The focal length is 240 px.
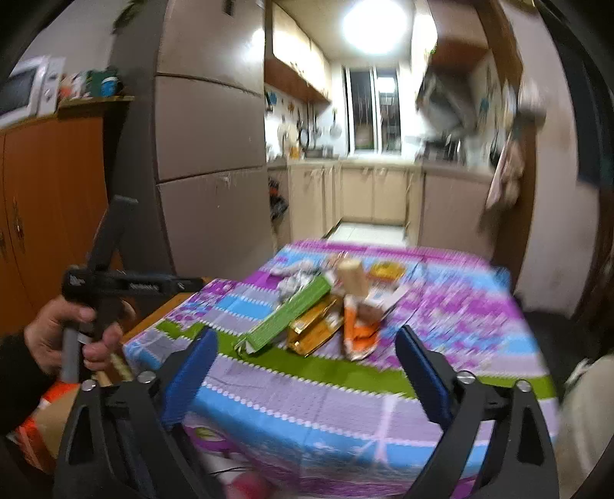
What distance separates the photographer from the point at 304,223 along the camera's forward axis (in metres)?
1.734

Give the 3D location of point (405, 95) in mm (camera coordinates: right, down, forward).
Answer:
(1317, -2215, 2349)

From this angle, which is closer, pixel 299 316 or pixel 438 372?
pixel 438 372

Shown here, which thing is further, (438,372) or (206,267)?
(206,267)

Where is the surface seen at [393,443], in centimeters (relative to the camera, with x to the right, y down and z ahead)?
(8.6, 17.8, 16.9)

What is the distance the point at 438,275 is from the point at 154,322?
66.0 cm

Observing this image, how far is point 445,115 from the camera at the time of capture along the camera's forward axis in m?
1.595

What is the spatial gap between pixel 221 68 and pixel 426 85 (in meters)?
1.878

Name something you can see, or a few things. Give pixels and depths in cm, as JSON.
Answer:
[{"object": "orange packet", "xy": [359, 332], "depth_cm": 30.3}, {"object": "gold packet", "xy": [317, 328], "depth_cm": 31.5}, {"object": "table", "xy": [315, 415], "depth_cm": 21.1}, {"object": "green box", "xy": [286, 317], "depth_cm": 30.5}, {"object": "tan box", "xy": [351, 280], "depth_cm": 32.2}]

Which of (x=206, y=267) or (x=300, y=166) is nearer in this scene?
(x=206, y=267)

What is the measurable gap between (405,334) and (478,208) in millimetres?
1364

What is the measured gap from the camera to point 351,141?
2922 millimetres

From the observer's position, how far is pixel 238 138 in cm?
78.5

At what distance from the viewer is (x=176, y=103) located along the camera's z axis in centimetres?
49.7

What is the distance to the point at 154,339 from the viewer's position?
15.09 inches

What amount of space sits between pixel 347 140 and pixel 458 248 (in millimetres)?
2348

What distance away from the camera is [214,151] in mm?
694

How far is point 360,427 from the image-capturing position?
0.634 feet
